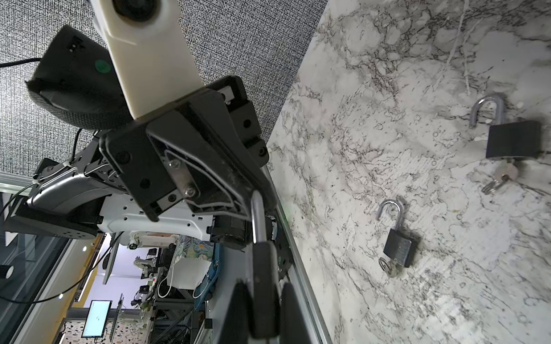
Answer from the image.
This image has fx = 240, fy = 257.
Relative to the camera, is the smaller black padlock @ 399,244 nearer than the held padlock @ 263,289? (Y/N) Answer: N.
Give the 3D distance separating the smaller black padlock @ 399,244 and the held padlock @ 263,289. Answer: 23.6 cm.
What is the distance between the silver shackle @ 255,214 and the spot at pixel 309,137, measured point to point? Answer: 43.2 cm.
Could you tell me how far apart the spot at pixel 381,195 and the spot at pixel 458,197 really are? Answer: 9.1 cm.
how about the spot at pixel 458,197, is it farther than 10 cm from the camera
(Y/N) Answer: Y.
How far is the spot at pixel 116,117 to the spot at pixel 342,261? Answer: 32.4 cm.
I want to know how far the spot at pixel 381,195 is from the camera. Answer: 32.2 cm.
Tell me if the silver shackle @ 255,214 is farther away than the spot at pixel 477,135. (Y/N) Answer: N.
